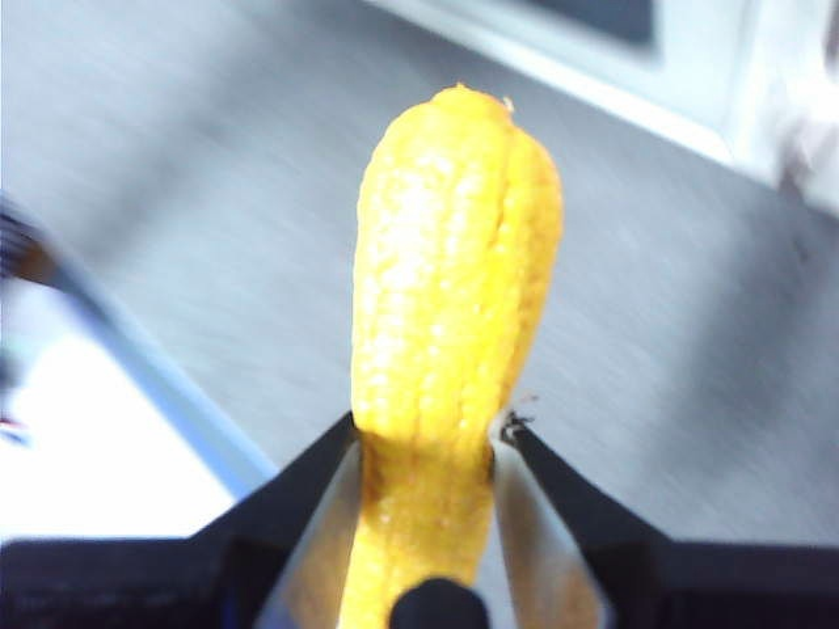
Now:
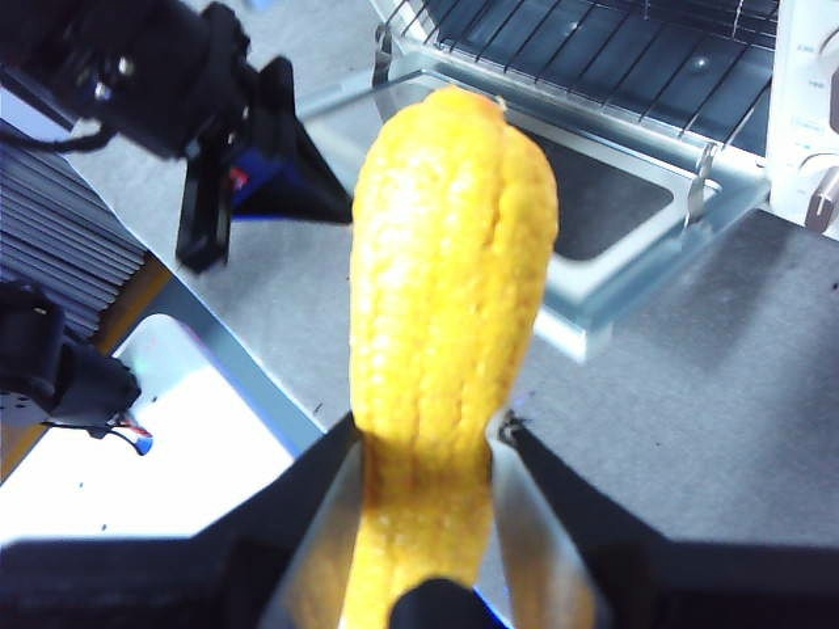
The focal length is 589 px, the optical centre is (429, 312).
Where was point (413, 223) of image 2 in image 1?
moved
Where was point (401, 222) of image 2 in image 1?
moved
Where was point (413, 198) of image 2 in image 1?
moved
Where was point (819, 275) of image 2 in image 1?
[788, 241]
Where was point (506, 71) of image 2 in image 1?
out of view
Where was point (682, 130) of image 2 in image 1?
[634, 60]
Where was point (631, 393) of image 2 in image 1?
[570, 382]
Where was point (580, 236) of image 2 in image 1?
hidden
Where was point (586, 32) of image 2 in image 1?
out of view
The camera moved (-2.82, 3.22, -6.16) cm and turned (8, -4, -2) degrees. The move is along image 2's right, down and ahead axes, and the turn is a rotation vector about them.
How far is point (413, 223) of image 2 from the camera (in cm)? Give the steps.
Match in image 1: it moved, so can't triangulate
Estimated depth ≈ 10.2 cm
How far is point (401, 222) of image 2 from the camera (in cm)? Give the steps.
Match in image 1: it moved, so can't triangulate
Estimated depth ≈ 10.2 cm
